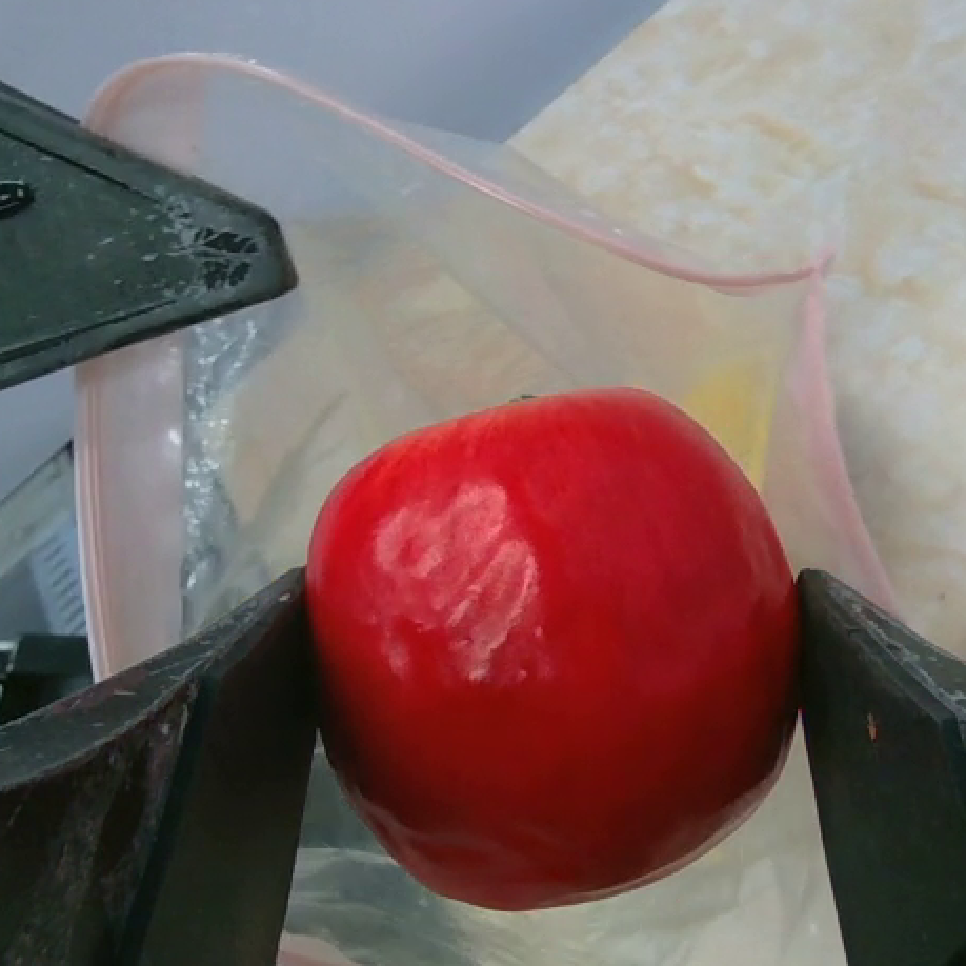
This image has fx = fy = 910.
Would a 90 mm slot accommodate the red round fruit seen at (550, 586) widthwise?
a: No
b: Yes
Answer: b: Yes
